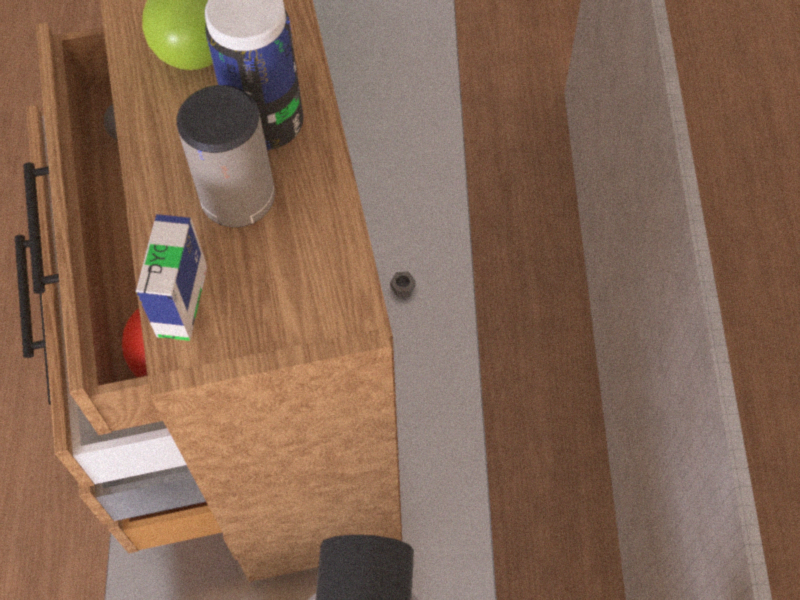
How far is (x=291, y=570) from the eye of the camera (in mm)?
1483

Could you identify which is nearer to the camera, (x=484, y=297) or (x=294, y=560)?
(x=294, y=560)

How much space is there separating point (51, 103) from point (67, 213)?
0.124 m

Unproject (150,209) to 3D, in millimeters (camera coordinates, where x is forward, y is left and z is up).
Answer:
(1020, 220, 80)

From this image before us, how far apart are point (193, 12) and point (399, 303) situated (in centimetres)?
71.7

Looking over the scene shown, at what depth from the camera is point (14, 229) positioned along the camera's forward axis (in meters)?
2.496

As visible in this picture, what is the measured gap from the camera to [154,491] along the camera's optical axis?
121.0 centimetres

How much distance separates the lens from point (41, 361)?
7.709ft

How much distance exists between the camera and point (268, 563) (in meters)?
1.433

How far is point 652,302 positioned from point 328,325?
95.5 centimetres

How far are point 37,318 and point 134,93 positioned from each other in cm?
142.8

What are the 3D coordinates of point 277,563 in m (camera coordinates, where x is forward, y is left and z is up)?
(1.441, 0.153, -0.329)

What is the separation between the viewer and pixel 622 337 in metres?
2.057

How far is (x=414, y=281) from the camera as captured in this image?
166.7 centimetres

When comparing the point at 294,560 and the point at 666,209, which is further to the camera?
the point at 666,209

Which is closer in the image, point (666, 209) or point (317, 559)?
point (317, 559)

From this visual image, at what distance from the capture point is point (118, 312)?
43.53 inches
